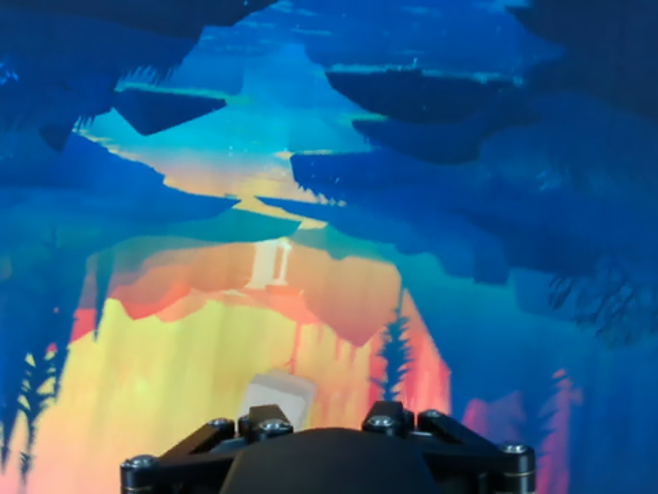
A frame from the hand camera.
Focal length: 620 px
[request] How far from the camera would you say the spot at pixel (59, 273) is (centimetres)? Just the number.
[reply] 38.5
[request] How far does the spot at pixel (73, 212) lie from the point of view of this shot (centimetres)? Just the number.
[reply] 38.6
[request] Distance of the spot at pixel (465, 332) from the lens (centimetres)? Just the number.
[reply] 37.6
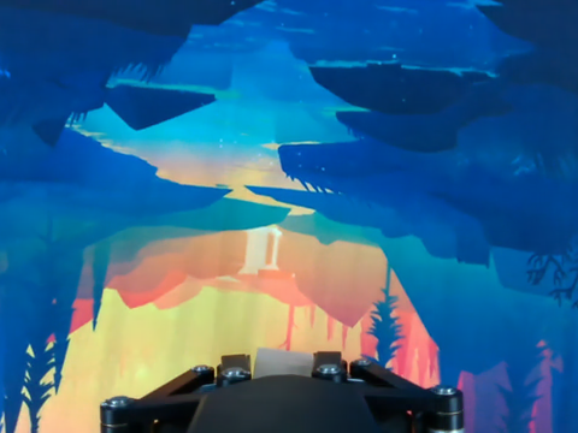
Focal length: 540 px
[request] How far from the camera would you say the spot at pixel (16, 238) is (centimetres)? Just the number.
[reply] 33.6
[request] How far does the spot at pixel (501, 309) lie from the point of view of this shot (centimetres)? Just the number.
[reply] 33.7
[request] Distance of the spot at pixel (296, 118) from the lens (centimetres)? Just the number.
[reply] 34.3
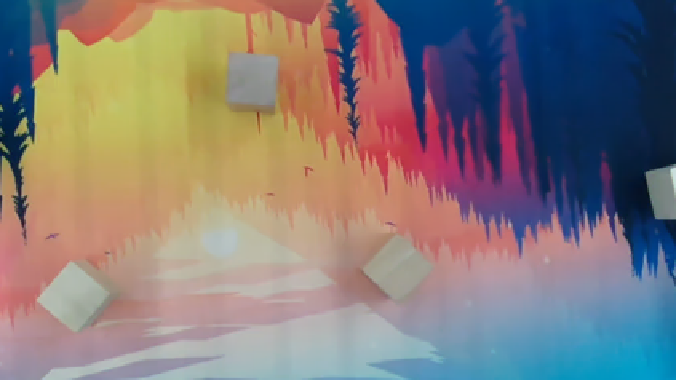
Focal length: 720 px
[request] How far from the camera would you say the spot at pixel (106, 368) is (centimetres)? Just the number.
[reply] 43.1
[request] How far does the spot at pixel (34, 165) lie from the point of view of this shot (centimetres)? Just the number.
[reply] 43.2
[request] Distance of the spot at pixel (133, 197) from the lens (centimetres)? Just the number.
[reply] 43.7
